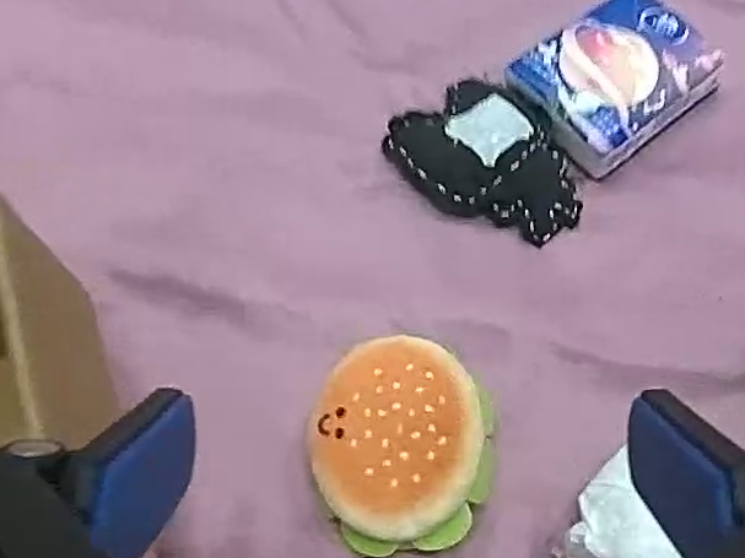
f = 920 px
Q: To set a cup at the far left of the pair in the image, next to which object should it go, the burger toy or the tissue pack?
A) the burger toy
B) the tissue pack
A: A) the burger toy
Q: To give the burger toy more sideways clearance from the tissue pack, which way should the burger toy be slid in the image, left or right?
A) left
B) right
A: A) left
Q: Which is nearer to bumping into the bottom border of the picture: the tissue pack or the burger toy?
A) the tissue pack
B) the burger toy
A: B) the burger toy
